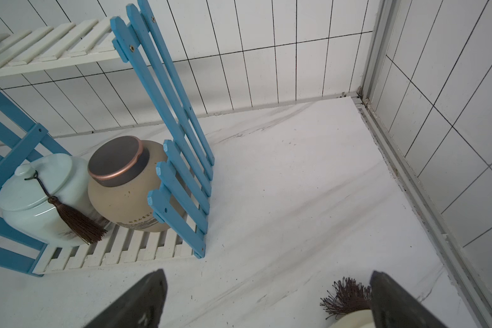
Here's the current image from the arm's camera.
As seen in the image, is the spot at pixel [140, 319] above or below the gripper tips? below
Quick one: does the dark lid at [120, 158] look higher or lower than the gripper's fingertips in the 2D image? higher
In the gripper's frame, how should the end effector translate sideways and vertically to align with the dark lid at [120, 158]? left: 0.196 m; down: 0.032 m
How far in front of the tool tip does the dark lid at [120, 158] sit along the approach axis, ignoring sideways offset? about 0.190 m
